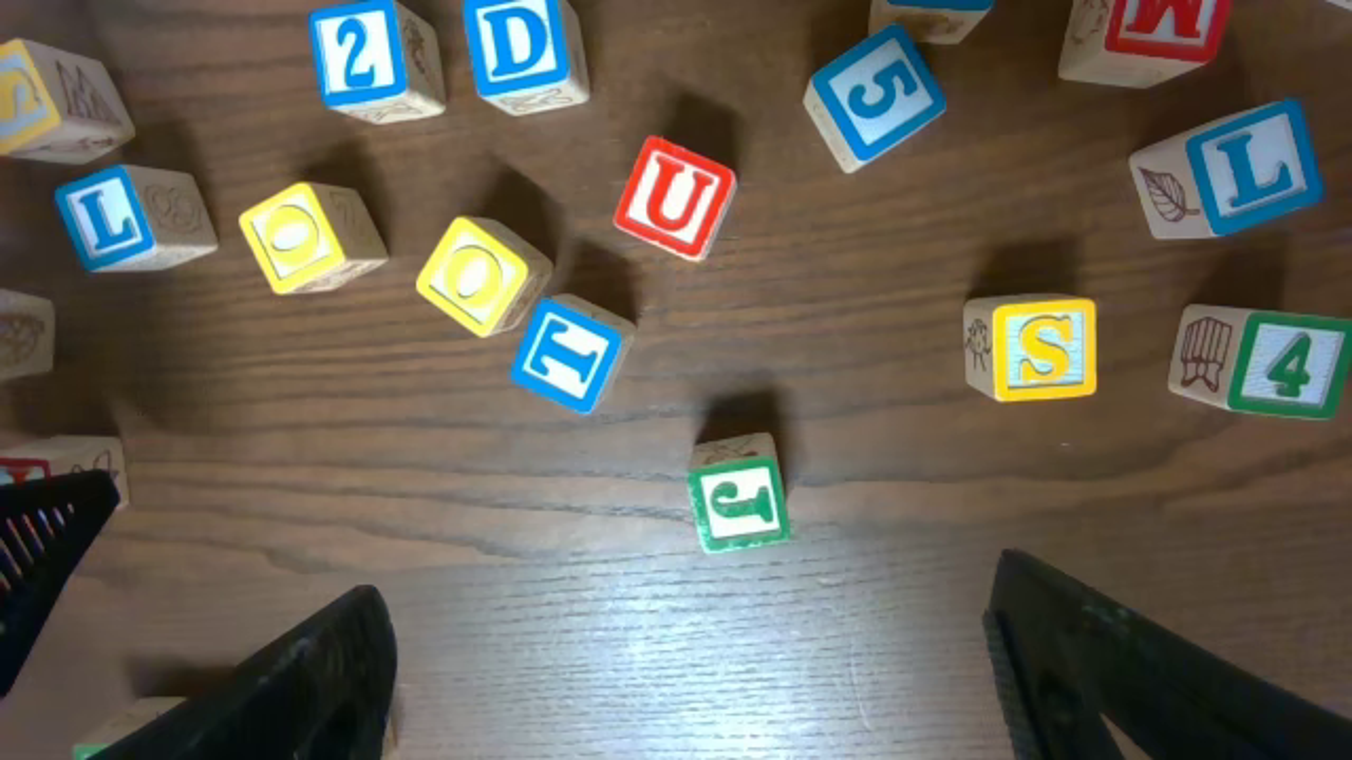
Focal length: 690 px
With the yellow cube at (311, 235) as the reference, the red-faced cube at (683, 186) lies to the right in the picture.
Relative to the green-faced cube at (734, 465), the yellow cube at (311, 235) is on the left in the image.
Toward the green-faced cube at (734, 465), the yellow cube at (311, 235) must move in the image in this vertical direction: down.
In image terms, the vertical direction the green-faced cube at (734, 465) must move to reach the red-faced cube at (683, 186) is up.
